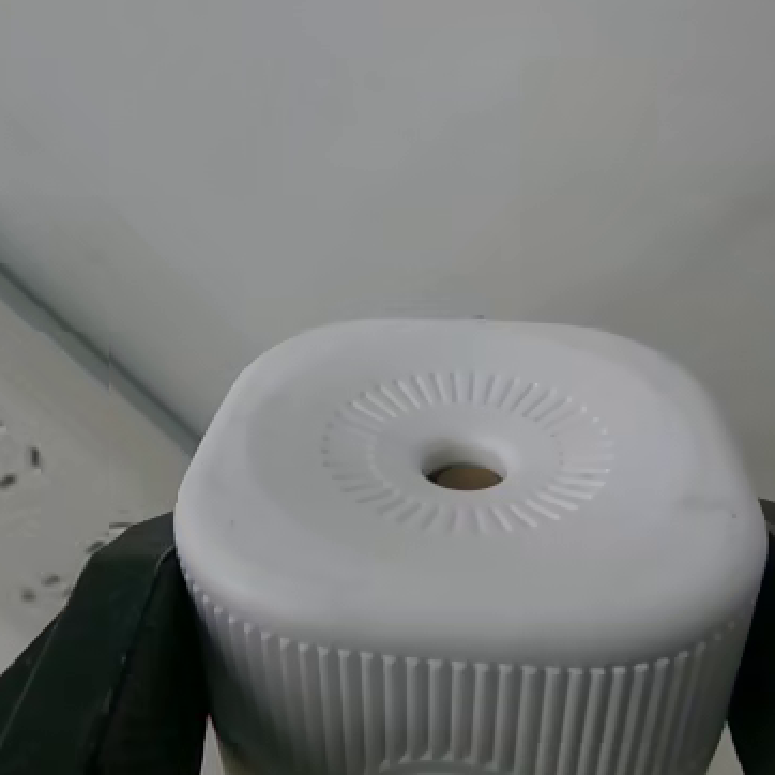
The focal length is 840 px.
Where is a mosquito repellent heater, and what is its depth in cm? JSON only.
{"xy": [472, 540], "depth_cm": 7.3}
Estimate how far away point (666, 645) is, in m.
0.07
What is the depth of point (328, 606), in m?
0.07
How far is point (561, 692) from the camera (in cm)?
6.7
